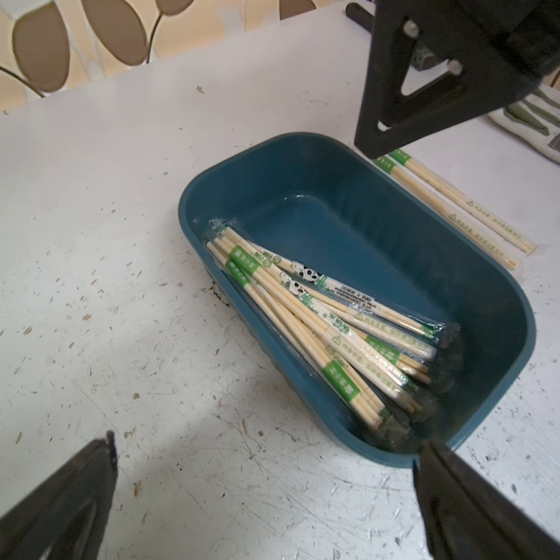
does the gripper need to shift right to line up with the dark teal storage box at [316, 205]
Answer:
yes
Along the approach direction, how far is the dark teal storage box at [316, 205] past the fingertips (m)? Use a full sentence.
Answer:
Along the gripper's pointing direction, the dark teal storage box at [316, 205] lies ahead of the fingertips by 0.271 m.
